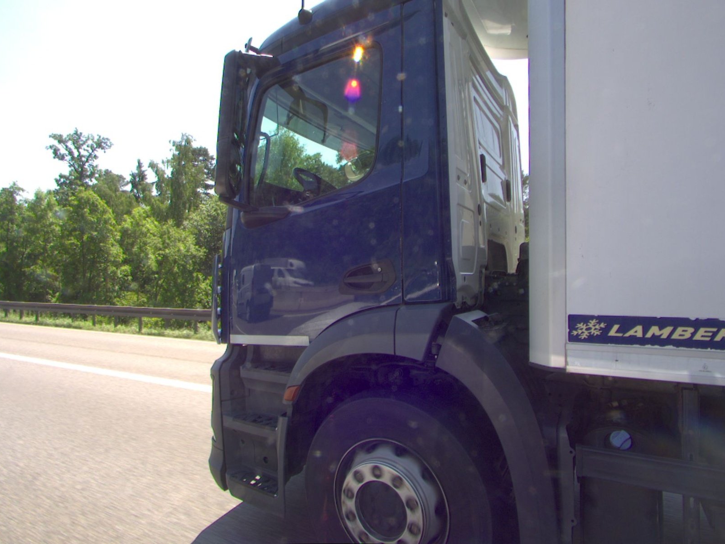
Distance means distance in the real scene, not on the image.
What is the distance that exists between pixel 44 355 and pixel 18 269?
38874 mm

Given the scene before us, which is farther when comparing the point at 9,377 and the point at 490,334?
the point at 9,377

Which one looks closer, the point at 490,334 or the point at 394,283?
the point at 394,283

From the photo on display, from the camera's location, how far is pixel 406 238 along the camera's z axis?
6.77 feet

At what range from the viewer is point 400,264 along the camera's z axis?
2093 millimetres

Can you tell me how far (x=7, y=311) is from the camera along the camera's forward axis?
18637mm

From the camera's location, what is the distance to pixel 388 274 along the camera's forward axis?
7.07 ft

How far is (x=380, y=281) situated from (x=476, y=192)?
22.2 inches

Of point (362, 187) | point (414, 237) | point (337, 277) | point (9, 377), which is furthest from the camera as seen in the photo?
point (9, 377)

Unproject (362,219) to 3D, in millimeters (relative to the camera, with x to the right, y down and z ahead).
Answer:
(0, -246, 2170)

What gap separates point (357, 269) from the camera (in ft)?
7.14

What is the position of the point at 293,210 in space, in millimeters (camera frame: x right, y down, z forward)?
(-374, -321, 2398)

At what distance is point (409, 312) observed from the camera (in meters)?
2.09

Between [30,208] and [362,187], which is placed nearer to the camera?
[362,187]

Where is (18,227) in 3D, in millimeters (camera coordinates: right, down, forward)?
(-31289, -3911, 38844)

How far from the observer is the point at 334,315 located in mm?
2262

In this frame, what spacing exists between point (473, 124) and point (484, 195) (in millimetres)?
297

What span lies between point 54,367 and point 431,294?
8297 millimetres

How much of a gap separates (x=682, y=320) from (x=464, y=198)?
88 centimetres

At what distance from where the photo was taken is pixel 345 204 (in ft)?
7.48

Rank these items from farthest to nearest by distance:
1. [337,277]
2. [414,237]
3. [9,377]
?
1. [9,377]
2. [337,277]
3. [414,237]

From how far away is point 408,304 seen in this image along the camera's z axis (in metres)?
2.04

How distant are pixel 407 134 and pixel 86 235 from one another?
134 ft
